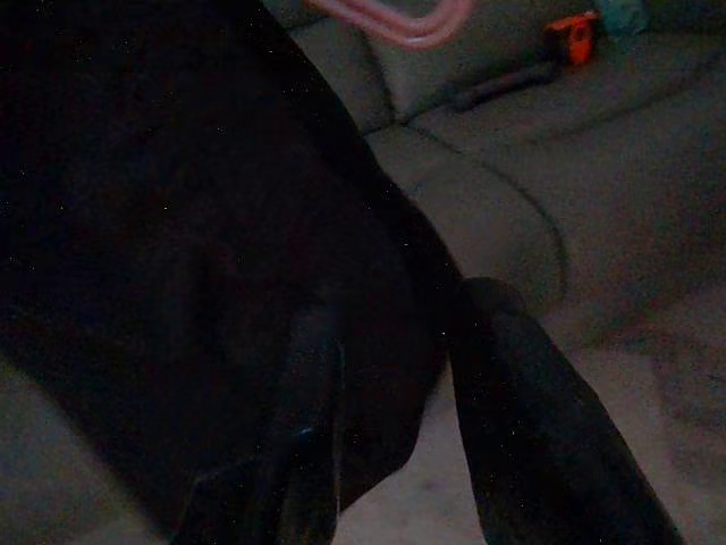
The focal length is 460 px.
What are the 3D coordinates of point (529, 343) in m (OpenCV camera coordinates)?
(0.025, 0.011, 0.070)

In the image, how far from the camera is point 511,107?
0.825 m

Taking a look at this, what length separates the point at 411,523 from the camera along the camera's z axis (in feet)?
2.274

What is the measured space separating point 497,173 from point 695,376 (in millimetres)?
518

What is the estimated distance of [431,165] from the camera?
2.431ft

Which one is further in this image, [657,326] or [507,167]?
[657,326]

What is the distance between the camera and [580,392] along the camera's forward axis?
0.202 ft

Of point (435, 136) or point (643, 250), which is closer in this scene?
point (643, 250)

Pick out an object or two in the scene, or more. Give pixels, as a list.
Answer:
- dark cloth (180, 226)

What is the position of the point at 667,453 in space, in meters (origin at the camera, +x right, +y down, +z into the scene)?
(0.472, 0.281, 0.715)

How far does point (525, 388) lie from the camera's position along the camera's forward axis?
62mm

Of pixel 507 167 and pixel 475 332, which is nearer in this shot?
pixel 475 332

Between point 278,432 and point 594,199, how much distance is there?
61.8 cm

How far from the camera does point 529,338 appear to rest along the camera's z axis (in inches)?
2.80

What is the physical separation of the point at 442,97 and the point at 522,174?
1.219 ft

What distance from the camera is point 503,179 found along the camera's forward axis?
2.107ft

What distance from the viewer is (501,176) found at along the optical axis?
652 mm
